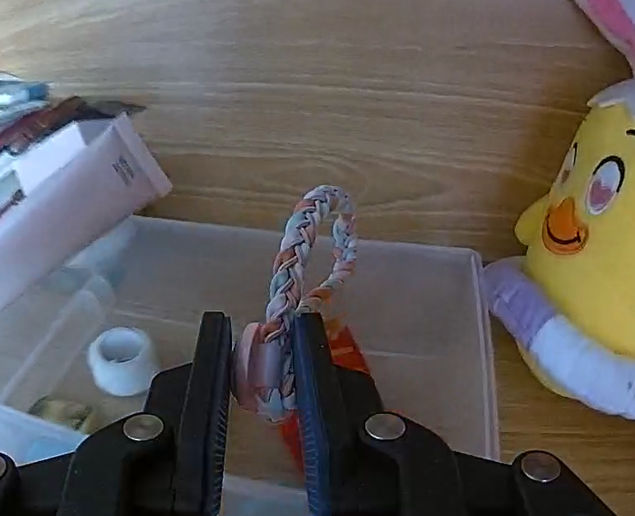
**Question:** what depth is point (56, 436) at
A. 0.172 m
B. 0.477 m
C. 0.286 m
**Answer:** A. 0.172 m

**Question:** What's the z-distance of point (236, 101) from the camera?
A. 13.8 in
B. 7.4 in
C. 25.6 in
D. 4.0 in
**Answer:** A. 13.8 in

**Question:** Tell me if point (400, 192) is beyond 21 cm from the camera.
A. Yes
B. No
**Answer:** A. Yes

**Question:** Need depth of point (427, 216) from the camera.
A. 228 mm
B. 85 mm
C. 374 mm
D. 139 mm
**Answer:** C. 374 mm

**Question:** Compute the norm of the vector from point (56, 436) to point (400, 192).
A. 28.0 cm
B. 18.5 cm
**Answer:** A. 28.0 cm

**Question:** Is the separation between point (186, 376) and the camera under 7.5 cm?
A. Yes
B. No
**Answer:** B. No

